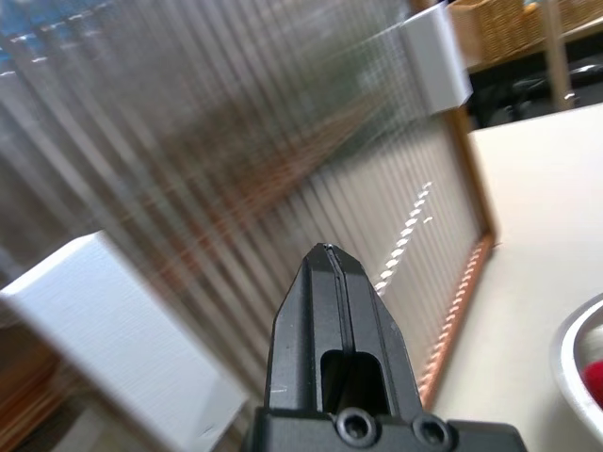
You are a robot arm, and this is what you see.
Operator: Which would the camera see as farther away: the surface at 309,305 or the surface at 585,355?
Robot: The surface at 585,355.
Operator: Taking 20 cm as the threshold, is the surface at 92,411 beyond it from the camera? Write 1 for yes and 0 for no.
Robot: 0
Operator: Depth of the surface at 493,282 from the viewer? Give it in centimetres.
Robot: Approx. 25.6 cm.
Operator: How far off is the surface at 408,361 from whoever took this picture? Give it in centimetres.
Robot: Approx. 7.0 cm.
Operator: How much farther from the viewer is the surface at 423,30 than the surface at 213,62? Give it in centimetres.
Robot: Approx. 8.5 cm.
